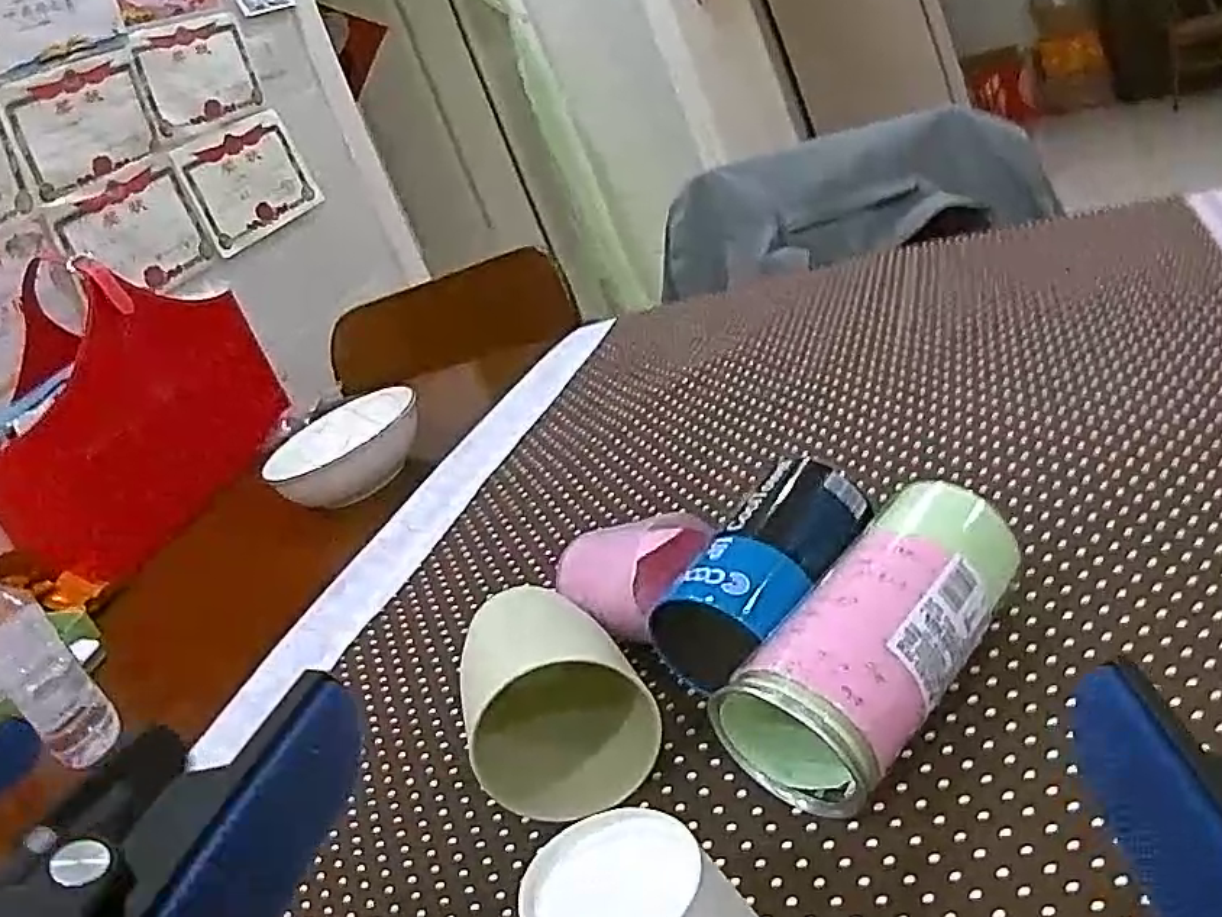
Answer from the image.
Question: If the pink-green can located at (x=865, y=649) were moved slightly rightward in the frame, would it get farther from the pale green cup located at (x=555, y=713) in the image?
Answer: Yes.

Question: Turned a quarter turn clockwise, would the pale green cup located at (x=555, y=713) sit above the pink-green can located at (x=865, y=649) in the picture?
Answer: Yes.

